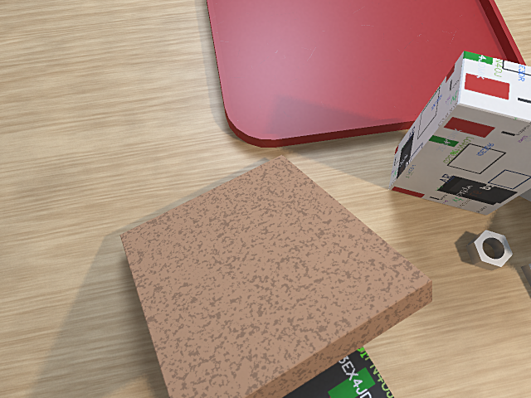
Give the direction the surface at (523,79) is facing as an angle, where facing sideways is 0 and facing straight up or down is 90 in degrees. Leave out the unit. 90
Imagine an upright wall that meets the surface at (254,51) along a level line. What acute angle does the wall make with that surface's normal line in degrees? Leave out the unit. 0
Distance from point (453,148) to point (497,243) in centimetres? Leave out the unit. 10.4
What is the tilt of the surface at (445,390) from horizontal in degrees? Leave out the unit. 0
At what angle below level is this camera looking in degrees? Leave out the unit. 68
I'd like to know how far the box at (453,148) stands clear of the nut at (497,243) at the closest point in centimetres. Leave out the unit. 1.9
